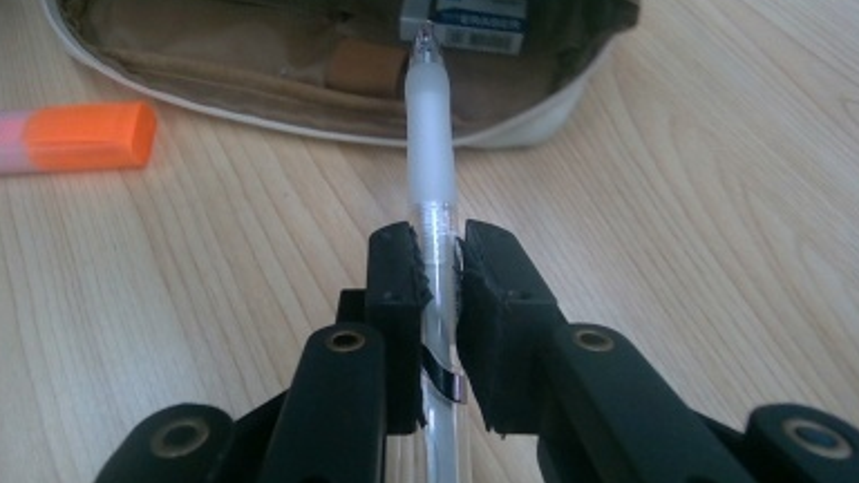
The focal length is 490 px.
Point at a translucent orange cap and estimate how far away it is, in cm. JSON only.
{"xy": [83, 137], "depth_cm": 16.9}
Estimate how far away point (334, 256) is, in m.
0.157
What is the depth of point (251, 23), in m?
0.193
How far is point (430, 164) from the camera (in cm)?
9.5
